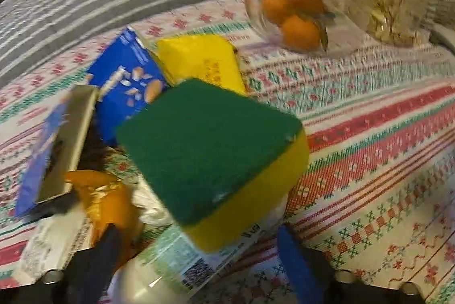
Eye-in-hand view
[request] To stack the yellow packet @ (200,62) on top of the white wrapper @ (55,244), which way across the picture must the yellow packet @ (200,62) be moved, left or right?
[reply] left
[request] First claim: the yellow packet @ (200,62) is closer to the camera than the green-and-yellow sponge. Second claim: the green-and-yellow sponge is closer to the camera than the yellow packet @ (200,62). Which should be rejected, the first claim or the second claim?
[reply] the first claim
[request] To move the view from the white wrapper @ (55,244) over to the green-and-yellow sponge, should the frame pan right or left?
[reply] right
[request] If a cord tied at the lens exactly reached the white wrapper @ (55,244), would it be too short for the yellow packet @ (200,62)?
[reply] yes
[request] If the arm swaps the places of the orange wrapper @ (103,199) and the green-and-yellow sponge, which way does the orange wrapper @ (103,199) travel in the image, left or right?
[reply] right
